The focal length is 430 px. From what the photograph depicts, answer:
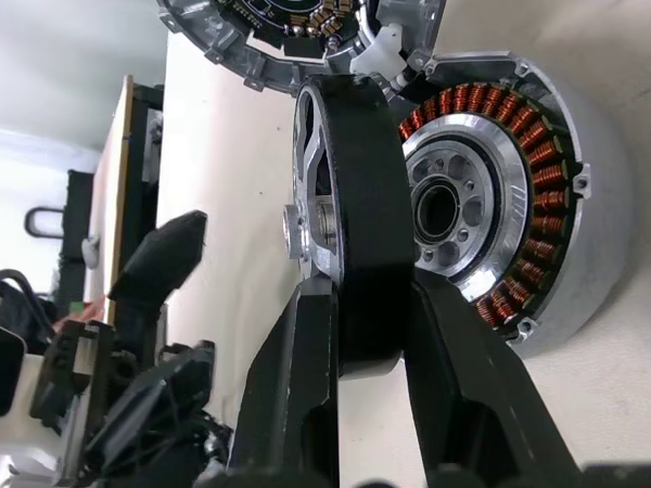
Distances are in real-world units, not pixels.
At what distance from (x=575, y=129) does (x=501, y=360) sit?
61 millimetres

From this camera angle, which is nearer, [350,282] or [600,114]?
[350,282]

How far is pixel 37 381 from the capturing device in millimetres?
188

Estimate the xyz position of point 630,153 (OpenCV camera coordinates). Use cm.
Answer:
(7.9, -2.3, 10.9)

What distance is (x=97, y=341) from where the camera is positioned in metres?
0.200

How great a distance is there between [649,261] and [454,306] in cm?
6.5

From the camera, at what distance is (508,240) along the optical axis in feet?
0.374

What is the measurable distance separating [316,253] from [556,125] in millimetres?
68

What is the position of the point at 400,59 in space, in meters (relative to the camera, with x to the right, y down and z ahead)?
(0.024, -0.058, 0.133)

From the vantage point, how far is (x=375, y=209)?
79mm

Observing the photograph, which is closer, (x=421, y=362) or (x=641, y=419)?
(x=421, y=362)

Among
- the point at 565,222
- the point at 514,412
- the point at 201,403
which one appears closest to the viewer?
the point at 514,412

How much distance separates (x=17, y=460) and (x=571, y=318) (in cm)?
23.2

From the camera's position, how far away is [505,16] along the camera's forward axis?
0.471ft

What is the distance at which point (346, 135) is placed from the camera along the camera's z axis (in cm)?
8.3

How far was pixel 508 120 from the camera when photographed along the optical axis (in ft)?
0.382

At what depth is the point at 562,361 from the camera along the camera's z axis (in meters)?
0.127

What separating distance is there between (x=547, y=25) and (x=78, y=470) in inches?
9.27

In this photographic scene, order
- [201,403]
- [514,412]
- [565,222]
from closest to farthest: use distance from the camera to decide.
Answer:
[514,412], [565,222], [201,403]

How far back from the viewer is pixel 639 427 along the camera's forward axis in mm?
109

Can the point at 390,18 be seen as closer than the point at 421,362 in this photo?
No

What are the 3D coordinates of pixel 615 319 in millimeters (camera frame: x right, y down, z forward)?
(78, 20, 114)

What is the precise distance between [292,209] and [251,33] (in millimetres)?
68
